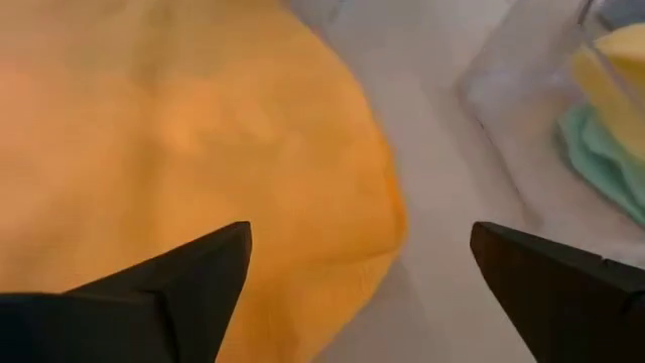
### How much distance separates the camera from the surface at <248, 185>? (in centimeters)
Around 15.4 centimeters

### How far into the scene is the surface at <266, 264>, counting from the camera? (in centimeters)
Around 14.0 centimeters

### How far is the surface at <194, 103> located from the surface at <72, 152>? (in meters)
Around 0.057 meters

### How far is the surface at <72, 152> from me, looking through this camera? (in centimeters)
Around 14.2 centimeters

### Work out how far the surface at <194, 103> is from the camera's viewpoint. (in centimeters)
Around 16.6 centimeters

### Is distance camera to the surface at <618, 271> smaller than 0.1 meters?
Yes

